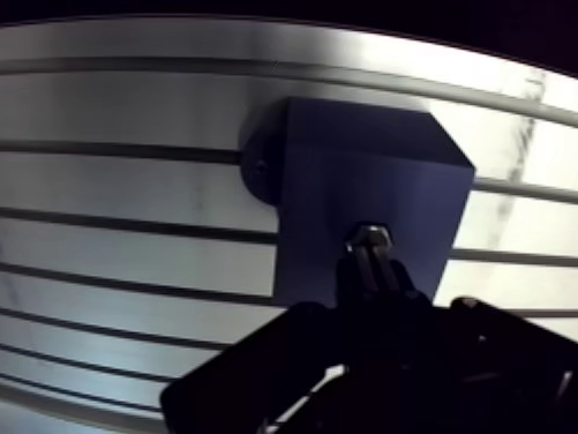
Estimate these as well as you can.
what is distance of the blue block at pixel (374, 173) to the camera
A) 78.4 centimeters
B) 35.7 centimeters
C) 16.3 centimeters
C
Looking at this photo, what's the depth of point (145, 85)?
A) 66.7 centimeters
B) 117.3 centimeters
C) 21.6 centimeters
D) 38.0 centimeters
C
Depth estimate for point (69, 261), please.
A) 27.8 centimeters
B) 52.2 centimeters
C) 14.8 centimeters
A
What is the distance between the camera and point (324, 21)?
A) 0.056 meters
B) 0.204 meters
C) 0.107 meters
B
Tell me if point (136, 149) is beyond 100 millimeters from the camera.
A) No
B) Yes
B
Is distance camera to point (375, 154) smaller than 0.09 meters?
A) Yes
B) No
B
